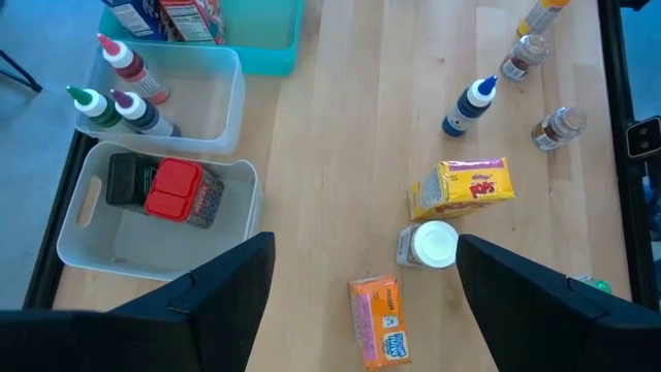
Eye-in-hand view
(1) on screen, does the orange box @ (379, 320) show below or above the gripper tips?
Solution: The orange box @ (379, 320) appears below the gripper tips in the image.
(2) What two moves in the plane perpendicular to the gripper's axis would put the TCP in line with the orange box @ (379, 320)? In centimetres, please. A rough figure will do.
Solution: It's 3 cm to the right and 15 cm down.
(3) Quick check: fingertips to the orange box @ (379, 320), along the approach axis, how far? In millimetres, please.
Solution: About 134 mm.
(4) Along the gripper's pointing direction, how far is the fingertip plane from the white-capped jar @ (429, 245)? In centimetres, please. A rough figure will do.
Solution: Still 19 cm.
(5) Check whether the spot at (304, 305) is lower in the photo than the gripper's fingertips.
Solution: Yes.
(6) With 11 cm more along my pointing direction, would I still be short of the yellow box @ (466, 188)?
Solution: Yes
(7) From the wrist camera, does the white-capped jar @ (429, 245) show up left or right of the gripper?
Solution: Right, judging by the image.
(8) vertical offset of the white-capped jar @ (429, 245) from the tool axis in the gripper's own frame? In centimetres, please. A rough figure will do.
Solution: The gripper should go 10 cm down.
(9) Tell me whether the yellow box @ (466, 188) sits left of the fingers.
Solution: No
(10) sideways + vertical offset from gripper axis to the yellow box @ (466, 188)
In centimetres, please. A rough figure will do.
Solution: Aligning the claw with the yellow box @ (466, 188) in the tool frame takes 11 cm to the right and 5 cm down.
